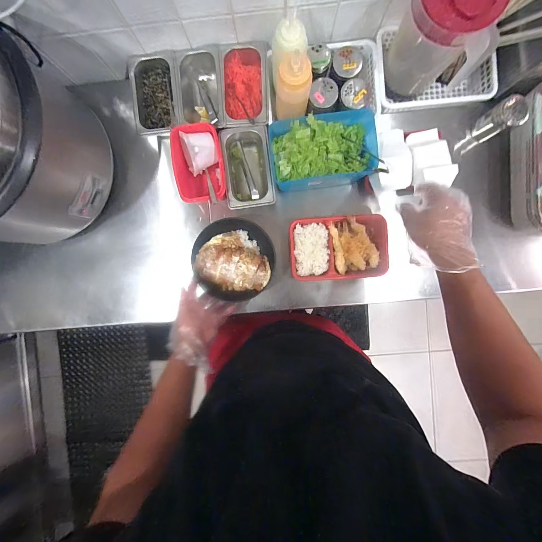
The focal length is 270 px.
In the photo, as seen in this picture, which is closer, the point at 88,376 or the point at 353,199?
the point at 353,199

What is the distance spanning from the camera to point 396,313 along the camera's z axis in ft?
4.581

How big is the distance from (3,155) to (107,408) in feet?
5.595

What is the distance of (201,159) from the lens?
56.9 cm

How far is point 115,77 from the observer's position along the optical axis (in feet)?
2.071

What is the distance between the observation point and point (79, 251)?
2.289 feet

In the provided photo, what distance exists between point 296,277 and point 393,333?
101.7 cm

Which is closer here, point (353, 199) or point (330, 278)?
point (330, 278)

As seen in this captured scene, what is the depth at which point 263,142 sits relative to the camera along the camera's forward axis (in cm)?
59.6

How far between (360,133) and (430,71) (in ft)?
0.622

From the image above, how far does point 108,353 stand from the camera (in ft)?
5.247

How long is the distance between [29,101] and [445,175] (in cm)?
75.8

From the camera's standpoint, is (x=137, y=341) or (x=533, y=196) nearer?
(x=533, y=196)

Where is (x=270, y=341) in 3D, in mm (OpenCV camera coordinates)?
(0, 173, 667)

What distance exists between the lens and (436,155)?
0.591 metres

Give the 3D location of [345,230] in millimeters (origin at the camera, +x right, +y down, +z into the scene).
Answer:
(169, -92, 614)

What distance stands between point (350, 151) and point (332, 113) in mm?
88

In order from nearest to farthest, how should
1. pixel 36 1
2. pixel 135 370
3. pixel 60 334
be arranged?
pixel 36 1, pixel 60 334, pixel 135 370

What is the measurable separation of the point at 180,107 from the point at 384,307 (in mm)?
1287

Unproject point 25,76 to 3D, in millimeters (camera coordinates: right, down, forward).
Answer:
(-372, -295, 412)

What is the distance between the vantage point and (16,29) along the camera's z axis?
1.512 feet

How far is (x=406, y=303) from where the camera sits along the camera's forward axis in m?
1.346

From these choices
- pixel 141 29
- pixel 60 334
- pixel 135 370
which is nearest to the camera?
pixel 141 29
